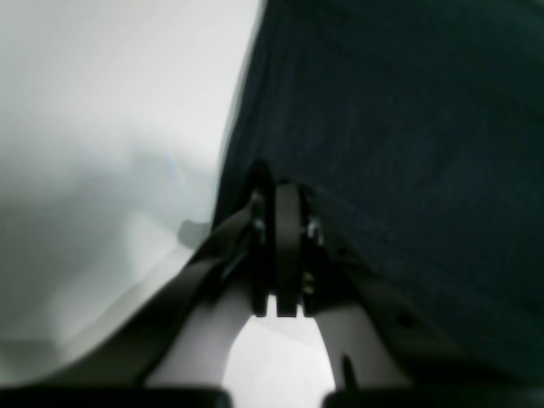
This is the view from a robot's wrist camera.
| farther item, the T-shirt at (449, 158) vs the point at (98, 93) | The T-shirt at (449, 158) |
| camera-to-point at (1, 290) distance | 15.4 cm |
| range to the point at (96, 73) | 18.6 cm |
| closest between the point at (157, 51) and the point at (77, 259) | The point at (77, 259) |
| depth at the point at (338, 181) | 21.9 cm |
